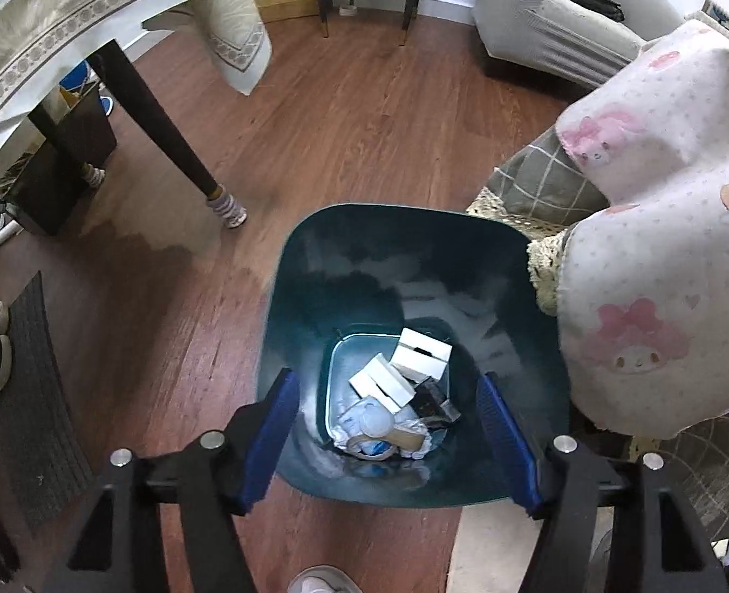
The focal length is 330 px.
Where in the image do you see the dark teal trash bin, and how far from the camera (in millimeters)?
[334, 256], 318 millimeters

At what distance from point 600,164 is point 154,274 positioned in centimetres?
69.4

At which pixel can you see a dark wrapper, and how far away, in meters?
[435,401], 0.417 meters

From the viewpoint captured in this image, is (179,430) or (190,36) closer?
(179,430)

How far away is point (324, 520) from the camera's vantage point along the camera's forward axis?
39.9 centimetres

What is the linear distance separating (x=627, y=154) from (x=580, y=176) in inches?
1.89

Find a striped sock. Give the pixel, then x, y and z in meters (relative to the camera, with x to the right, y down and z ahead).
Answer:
(226,205), at (-0.250, -0.162, 0.547)

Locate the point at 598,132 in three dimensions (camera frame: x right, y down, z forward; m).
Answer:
(0.172, -0.122, 0.178)

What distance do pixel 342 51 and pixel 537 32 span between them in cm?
64.1

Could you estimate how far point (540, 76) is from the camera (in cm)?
90.3

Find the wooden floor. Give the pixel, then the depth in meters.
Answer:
(334, 110), 0.747 meters

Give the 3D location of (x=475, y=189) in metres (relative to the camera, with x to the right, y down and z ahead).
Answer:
(0.230, -0.224, 0.644)

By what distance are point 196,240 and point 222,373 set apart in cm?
27.0

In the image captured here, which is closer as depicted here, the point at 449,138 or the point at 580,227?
the point at 580,227

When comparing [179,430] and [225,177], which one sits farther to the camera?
[225,177]

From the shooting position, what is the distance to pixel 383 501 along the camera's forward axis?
0.600 ft

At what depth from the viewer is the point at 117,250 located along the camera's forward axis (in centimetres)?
57.6

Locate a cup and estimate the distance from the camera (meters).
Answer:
[377,427], 0.403 meters

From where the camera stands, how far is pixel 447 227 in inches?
10.97

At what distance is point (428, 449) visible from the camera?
1.366 feet

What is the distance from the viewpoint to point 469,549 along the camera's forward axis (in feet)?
1.220

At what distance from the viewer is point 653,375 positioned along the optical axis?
0.452 feet
